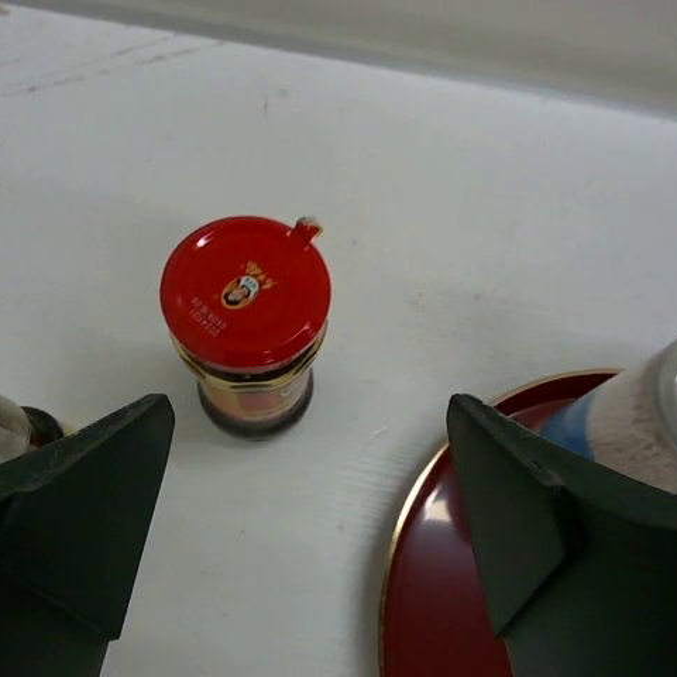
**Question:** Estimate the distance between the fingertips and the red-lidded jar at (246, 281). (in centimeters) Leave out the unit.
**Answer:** 7.9

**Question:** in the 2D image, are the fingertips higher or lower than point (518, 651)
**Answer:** higher

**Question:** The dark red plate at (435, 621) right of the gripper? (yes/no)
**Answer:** yes

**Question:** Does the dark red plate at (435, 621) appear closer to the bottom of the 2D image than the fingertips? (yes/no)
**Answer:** yes

